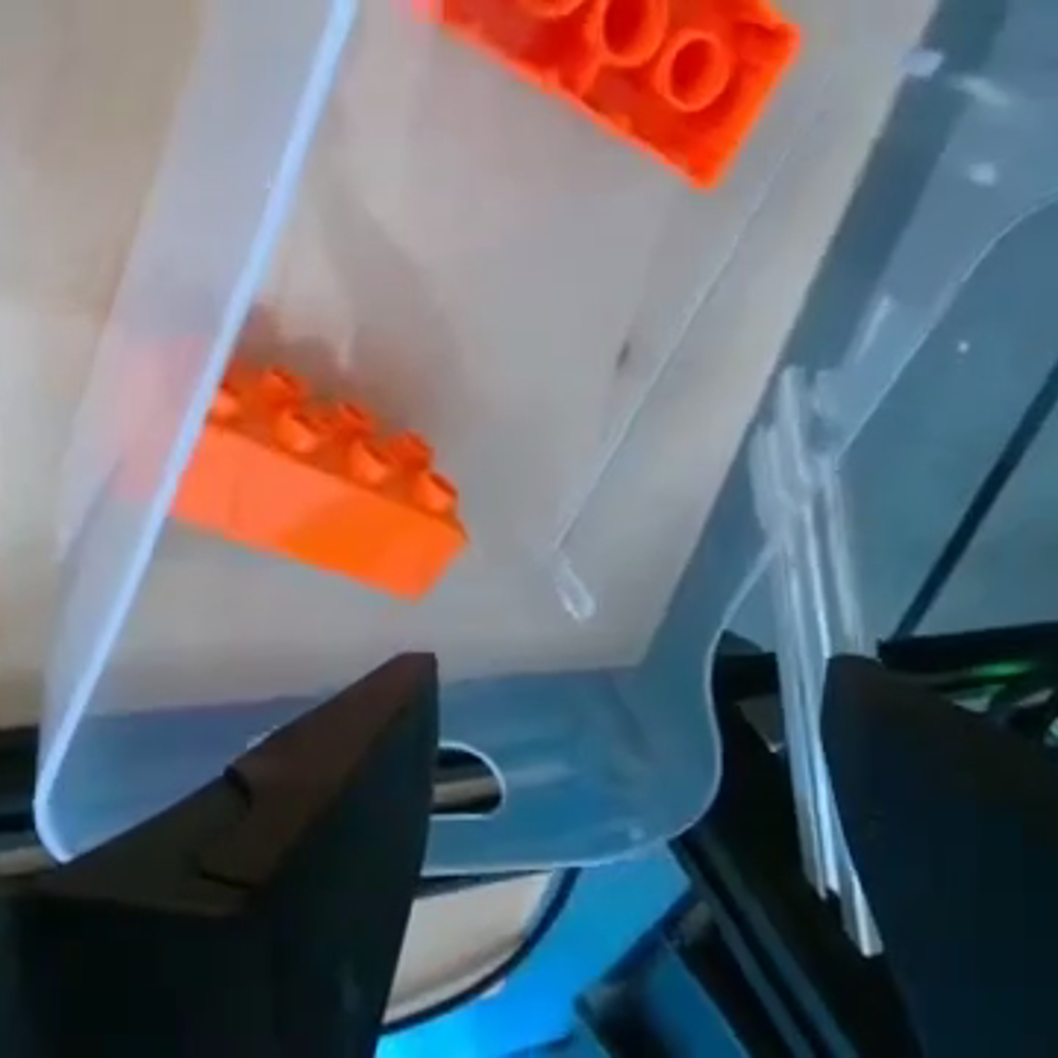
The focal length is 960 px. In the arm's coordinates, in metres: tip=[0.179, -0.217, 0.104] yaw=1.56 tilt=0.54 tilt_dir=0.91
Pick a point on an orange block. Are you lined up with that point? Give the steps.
Orange block: pixel (312, 489)
Going straight down, the gripper lands at: (356, 306)
Gap right in the image ≈ -0.021 m
Gap up in the image ≈ -0.017 m
Image right, in the arm's axes = (cos(yaw), sin(yaw)) = (cos(1.56), sin(1.56)) = (0.011, 1.000)
Image up, in the arm's axes = (-sin(yaw), cos(yaw)) = (-1.000, 0.011)
Move = gap right · image right + gap up · image up = -0.021 · (0.011, 1.000) + (-0.017) · (-1.000, 0.011) = (0.017, -0.021) m
Target = tip + move = (0.179, -0.217) + (0.017, -0.021) = (0.196, -0.238) m
Distance to move = √(0.017² + (-0.021)²) = 0.027 m
Lined up (within 0.02 m)? 0.027 ≥ 0.02, so no
